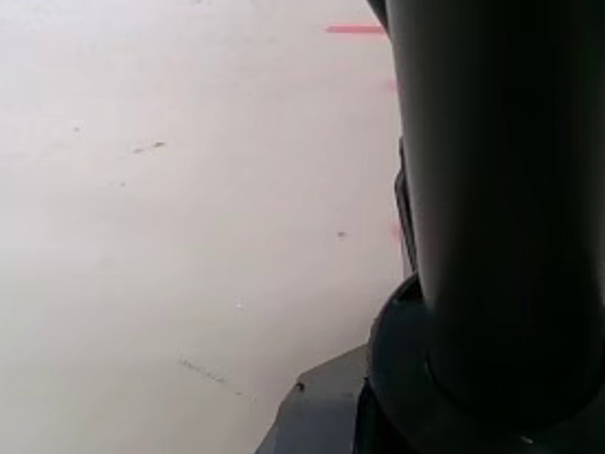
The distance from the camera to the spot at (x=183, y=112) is 13.9 cm.
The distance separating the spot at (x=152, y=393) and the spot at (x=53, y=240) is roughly 3.1 cm.
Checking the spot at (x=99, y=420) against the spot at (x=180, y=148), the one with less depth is the spot at (x=99, y=420).
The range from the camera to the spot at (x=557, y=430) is 6.9 cm.
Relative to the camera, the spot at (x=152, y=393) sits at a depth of 10.2 cm.
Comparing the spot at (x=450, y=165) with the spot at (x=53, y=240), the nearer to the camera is the spot at (x=450, y=165).
